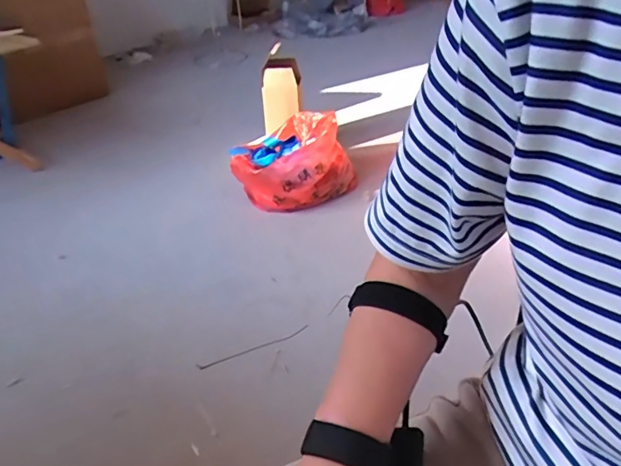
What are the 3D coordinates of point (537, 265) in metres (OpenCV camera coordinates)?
(0.115, 0.017, 0.257)

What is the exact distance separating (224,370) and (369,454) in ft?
2.866

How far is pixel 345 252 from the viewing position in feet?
4.940

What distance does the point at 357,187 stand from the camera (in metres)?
1.736

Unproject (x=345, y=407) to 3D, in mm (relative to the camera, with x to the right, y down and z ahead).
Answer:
(23, 115, 333)

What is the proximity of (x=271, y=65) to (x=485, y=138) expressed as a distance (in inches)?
60.89

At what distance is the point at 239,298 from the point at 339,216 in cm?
44.8

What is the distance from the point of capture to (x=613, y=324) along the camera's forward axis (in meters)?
0.235

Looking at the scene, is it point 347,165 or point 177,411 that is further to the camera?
point 347,165

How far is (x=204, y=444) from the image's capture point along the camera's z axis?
100.3cm

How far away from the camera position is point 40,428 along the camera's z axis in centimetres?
105.0

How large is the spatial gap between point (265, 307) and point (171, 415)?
37.5 centimetres

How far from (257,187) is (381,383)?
4.414 feet

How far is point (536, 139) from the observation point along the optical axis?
9.11 inches

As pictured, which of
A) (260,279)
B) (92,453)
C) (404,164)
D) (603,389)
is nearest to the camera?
(603,389)

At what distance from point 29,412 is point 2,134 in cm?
158.5

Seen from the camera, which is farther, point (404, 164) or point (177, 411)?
point (177, 411)

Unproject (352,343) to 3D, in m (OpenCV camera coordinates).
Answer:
(0.030, 0.079, 0.361)

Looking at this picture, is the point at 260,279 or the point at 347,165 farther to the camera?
the point at 347,165

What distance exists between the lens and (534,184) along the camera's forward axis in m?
0.241

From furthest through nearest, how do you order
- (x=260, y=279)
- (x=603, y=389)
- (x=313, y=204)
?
(x=313, y=204)
(x=260, y=279)
(x=603, y=389)

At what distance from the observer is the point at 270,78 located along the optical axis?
1.690 meters

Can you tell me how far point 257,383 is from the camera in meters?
1.124
